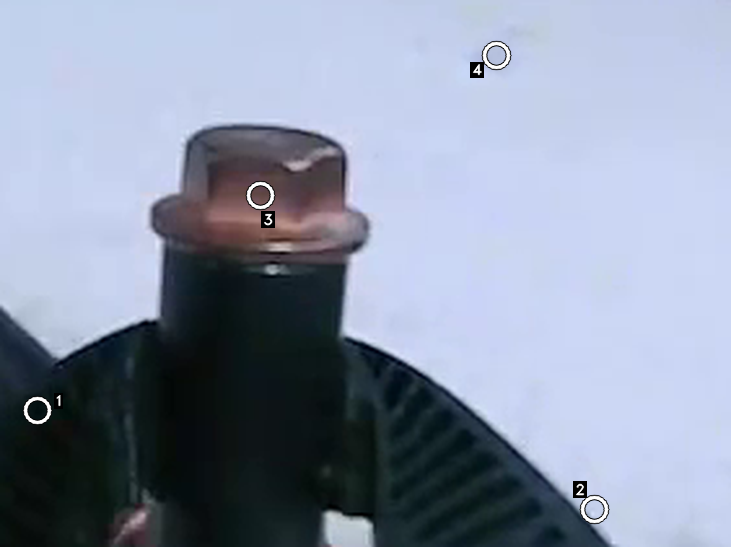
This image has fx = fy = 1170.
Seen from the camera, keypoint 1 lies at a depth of 11.2 centimetres.
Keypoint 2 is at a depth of 24.4 centimetres.
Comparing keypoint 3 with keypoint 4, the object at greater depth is keypoint 4.
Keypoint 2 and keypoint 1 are 15.5 centimetres apart.
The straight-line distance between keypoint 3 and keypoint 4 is 25.7 centimetres.
